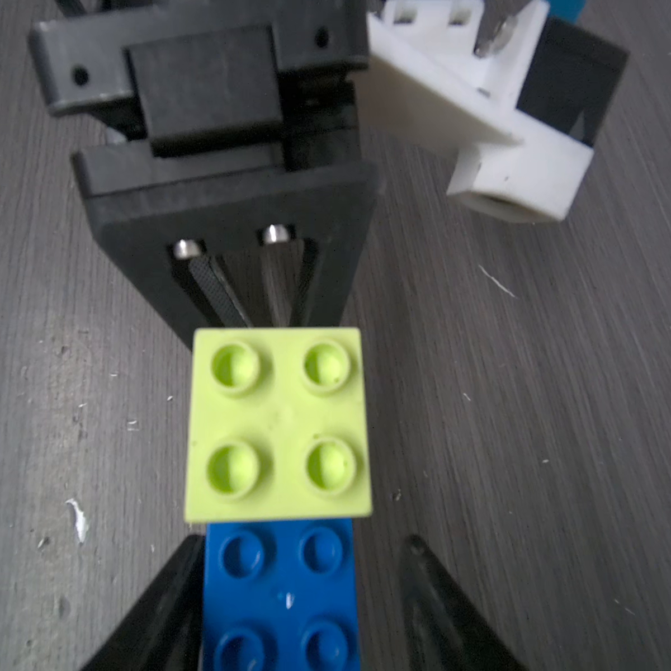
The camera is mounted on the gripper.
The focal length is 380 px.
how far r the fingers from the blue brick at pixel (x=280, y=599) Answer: about 2.3 cm
